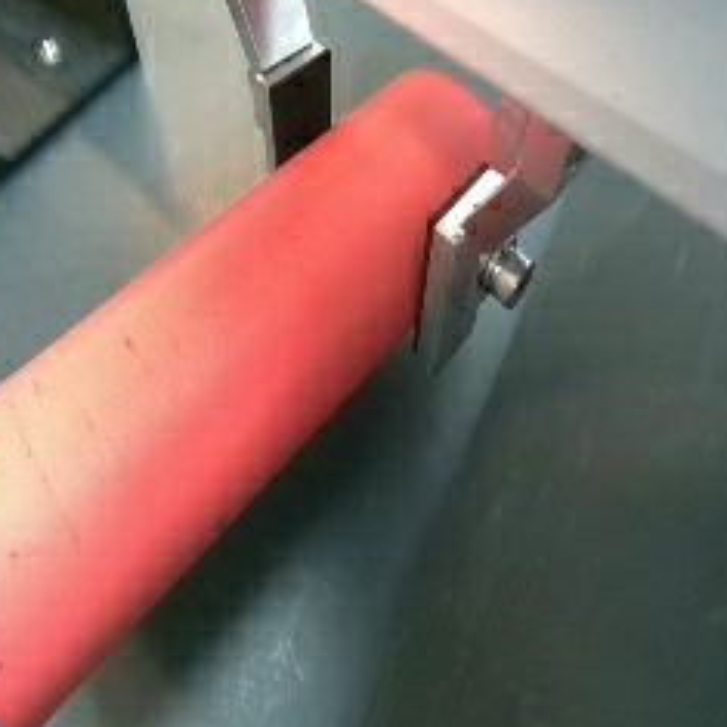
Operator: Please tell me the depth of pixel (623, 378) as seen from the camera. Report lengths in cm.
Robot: Maybe 12.5 cm.
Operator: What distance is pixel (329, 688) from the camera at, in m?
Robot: 0.128 m or so.
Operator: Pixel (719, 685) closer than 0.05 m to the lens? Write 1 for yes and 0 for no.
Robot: 0
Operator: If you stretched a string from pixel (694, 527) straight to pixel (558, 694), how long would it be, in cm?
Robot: Looks like 3.5 cm.
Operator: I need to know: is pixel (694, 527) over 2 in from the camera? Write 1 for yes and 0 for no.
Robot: 1
